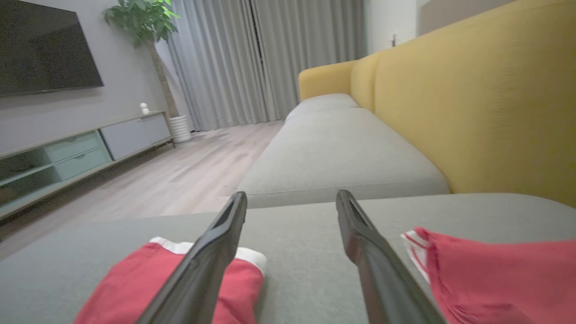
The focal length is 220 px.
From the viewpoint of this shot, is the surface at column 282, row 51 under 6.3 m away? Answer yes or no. yes
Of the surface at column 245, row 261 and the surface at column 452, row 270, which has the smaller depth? the surface at column 452, row 270
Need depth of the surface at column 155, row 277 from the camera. 0.2 m
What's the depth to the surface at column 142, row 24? 2.6 m
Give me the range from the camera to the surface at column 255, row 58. 3.3 m
